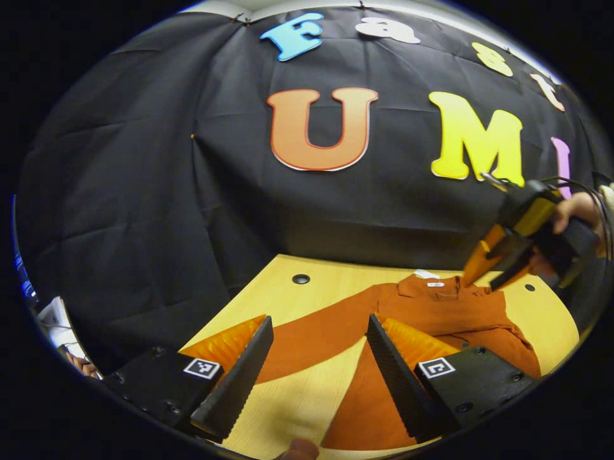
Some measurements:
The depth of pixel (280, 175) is 56 cm.
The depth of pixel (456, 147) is 39 cm.
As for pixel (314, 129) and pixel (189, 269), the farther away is pixel (189, 269).
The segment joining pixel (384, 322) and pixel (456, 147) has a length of 54 cm.
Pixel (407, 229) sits 53 cm from the camera.
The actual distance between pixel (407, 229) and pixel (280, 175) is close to 40 cm.
